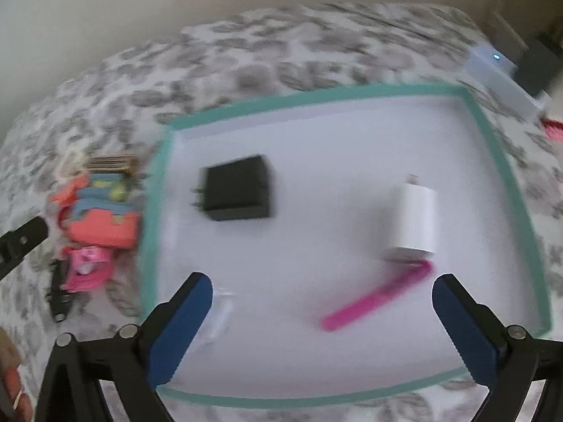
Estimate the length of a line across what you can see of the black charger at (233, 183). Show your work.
Actual size ≈ 4.5 cm
Edge pixels: (232, 160), (236, 220)
Apparent size = √((236 - 232)² + (220 - 160)²) = 60 px
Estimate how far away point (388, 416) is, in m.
0.137
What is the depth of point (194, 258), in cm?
19.3
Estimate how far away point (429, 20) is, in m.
0.322
